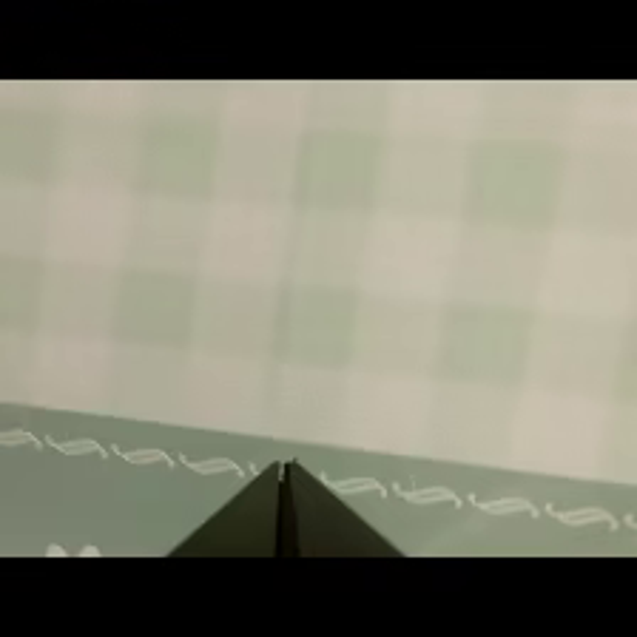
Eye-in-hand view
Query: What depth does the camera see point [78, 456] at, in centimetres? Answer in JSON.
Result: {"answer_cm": 34.6}
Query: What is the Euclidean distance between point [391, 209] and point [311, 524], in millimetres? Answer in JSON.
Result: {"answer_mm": 204}
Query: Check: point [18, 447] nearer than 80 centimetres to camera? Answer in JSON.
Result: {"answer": true}
